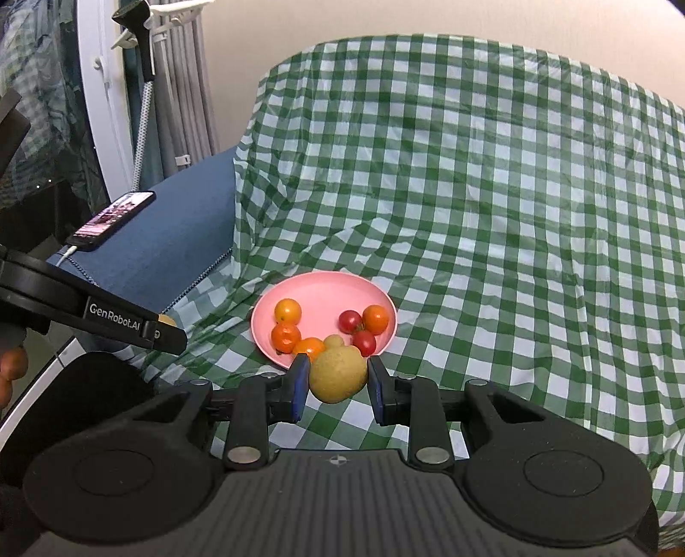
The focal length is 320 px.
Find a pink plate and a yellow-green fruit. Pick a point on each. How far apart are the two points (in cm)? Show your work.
Pink plate: pixel (324, 294), depth ≈ 49.2 cm
Yellow-green fruit: pixel (338, 372), depth ≈ 13.2 cm
Difference across the image ≈ 3.3 cm
Depth difference = 49.2 - 13.2 = 36.0 cm
Total distance = sqrt(difference across the image^2 + depth difference^2) = sqrt(3.3^2 + 36.0^2) = 36.2 cm
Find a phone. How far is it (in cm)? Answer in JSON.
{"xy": [110, 219], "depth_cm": 37.6}
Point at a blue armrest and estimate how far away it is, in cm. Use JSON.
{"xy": [179, 235], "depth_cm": 43.7}
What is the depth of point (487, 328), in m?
0.433
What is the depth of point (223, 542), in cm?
3.4
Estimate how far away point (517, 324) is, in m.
0.434
